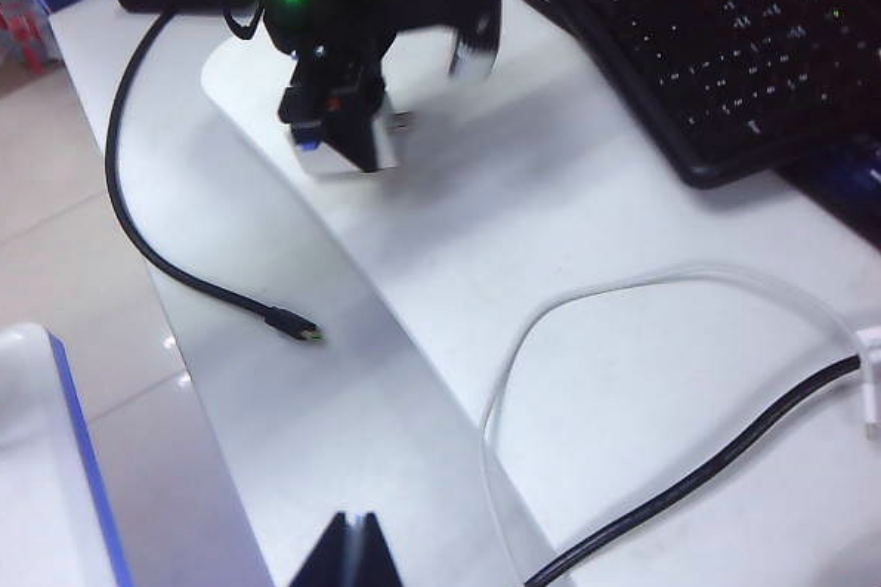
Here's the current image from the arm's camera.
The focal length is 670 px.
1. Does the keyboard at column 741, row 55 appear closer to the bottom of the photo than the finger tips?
No.
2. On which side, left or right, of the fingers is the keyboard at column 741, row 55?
Right.
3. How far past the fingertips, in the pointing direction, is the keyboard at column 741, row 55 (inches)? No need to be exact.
14 inches.
